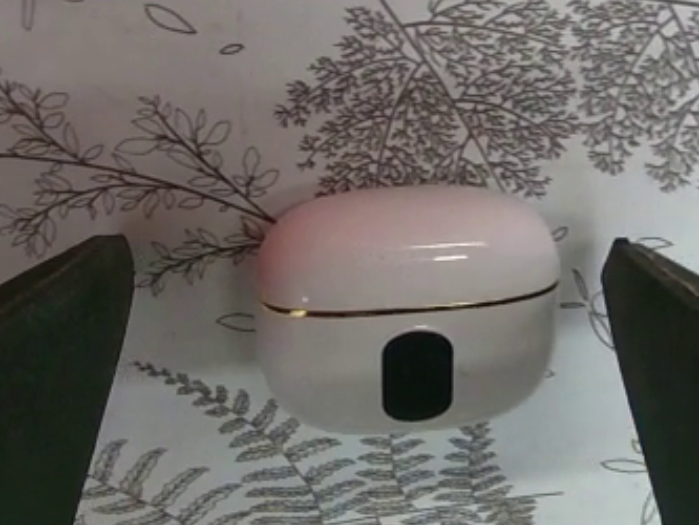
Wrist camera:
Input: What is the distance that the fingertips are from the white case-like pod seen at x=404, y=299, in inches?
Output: 0.7 inches
